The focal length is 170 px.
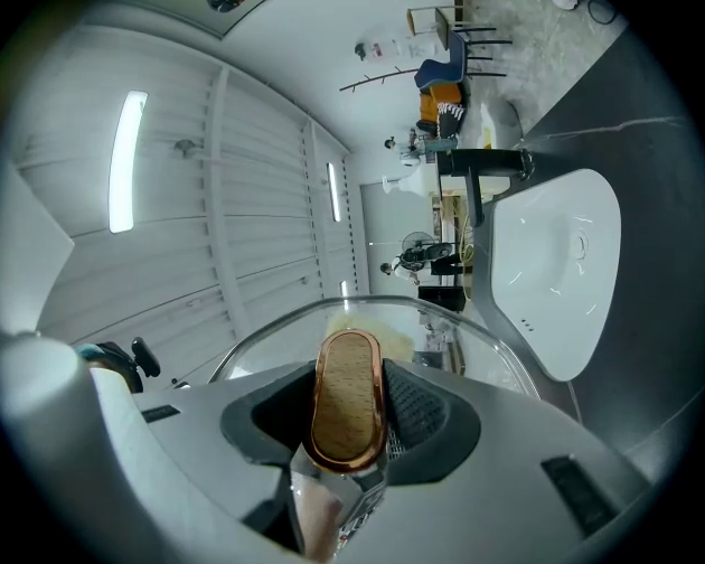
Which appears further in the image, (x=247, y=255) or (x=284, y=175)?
(x=284, y=175)

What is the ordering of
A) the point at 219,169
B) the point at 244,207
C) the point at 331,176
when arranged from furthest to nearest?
the point at 331,176
the point at 244,207
the point at 219,169

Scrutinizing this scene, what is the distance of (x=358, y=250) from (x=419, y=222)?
6.279 feet

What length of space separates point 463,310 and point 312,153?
180.07 inches

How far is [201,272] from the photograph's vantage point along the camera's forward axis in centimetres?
140.8

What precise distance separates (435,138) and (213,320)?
15.889 feet

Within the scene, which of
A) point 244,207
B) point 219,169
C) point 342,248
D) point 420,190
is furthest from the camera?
point 342,248

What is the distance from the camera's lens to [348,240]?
4.710 metres

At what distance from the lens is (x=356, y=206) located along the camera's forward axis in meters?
4.644

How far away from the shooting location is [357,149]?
4021mm

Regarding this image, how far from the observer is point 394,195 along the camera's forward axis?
4.335m

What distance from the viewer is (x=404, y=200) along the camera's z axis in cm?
427.1

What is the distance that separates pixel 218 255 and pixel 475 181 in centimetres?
201.1

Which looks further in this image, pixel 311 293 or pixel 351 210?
pixel 351 210

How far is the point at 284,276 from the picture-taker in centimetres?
255.3

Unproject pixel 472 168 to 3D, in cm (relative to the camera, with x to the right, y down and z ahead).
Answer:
(22.1, -20.8, 23.5)

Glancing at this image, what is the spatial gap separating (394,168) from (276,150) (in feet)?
10.003

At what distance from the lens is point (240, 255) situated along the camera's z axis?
1.832 metres

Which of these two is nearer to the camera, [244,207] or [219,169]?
[219,169]

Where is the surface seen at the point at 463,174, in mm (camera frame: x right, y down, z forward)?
(212, -204, 253)

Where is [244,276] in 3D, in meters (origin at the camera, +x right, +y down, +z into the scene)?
(-1.352, -0.060, 1.907)

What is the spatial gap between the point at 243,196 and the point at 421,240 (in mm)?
3642

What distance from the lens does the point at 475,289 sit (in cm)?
60.4
